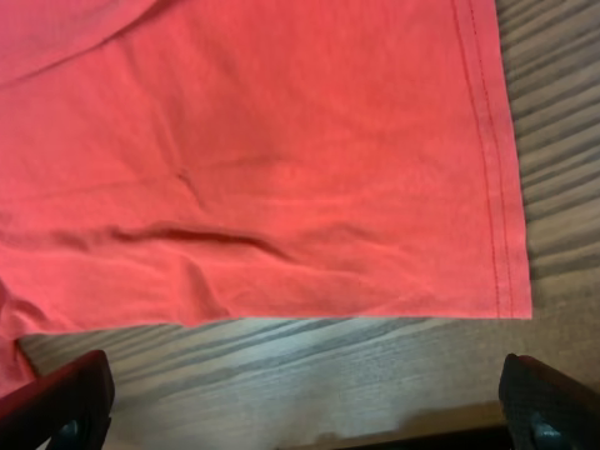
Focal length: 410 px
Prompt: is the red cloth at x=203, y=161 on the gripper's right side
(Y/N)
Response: N

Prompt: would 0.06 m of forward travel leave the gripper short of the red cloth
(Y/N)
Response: Y

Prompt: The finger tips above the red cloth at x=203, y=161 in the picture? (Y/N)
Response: N

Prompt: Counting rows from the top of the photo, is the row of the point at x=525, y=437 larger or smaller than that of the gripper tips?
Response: larger

